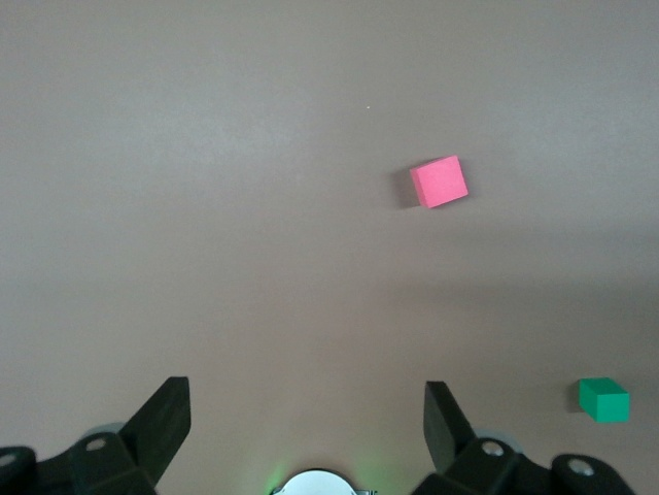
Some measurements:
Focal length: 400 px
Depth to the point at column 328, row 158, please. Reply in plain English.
Depth: 622 millimetres.
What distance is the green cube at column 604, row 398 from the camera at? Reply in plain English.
The depth is 628 millimetres.
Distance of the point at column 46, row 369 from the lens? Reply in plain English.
Maybe 710 millimetres.
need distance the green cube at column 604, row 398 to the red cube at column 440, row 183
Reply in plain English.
About 437 millimetres.
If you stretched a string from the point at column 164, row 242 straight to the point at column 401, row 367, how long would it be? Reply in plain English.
I get 450 millimetres.
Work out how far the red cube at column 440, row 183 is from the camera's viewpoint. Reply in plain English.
Maybe 567 millimetres.
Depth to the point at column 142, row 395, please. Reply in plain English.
It's 713 millimetres away.
